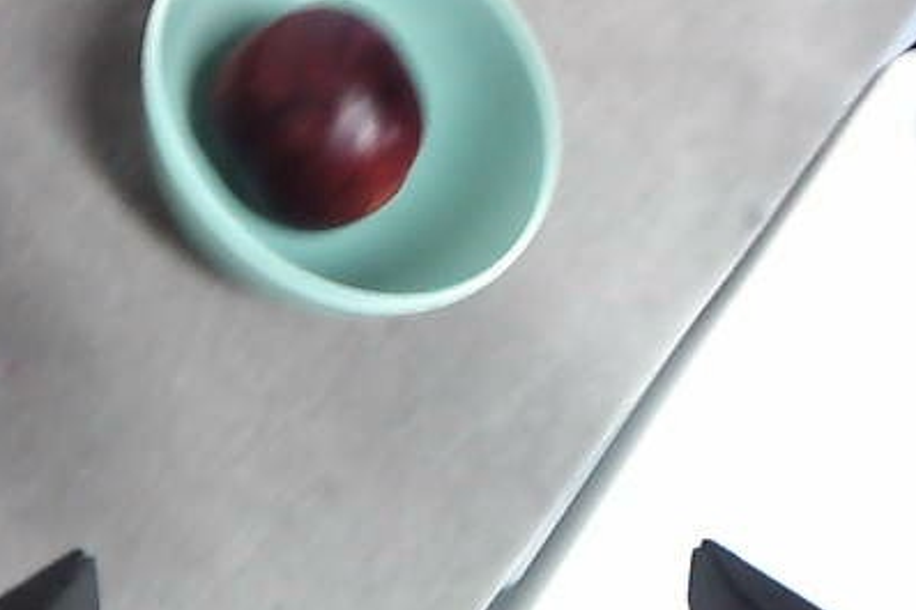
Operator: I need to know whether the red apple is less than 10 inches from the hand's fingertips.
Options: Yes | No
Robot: Yes
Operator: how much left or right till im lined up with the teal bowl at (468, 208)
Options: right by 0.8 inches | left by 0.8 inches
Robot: right by 0.8 inches
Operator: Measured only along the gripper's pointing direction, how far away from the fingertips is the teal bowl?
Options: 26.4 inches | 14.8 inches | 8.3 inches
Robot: 8.3 inches
